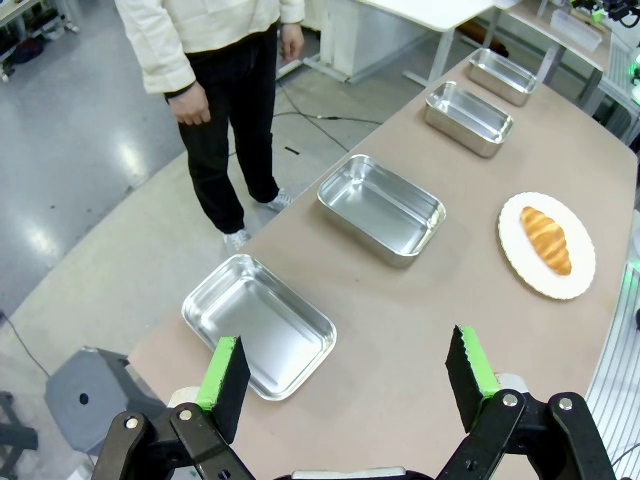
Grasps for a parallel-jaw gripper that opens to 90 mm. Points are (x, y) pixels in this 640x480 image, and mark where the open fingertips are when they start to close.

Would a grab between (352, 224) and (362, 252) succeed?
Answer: No

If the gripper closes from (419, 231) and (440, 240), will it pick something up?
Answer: Yes

